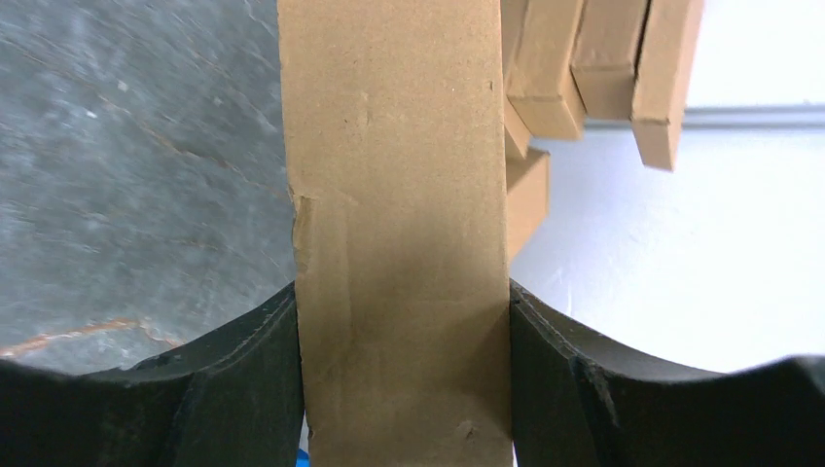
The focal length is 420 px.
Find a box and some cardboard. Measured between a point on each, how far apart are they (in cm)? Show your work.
Box: pixel (605, 55), depth ≈ 37.6 cm
Cardboard: pixel (393, 112), depth ≈ 10.9 cm
Difference across the image ≈ 22.2 cm
Depth difference = 37.6 - 10.9 = 26.7 cm
Straight-line distance = √(difference across the image² + depth difference²) = √(22.2² + 26.7²) = 34.7 cm
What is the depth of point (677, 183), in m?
0.576
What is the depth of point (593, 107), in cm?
42.3
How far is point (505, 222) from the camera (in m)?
0.113
